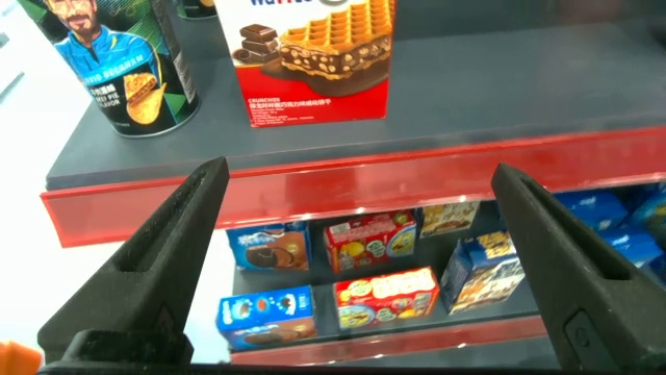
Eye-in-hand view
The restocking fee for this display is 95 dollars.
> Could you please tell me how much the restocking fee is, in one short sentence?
The restocking fee is 95 dollars.
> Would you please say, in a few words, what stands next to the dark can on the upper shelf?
A red and white waffle box
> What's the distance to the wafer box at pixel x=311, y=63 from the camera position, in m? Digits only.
0.201
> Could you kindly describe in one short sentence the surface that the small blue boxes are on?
They are on a dark shelf with a red front edge.
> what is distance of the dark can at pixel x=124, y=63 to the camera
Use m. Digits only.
0.197
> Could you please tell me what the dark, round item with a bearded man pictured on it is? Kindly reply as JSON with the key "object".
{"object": "can"}
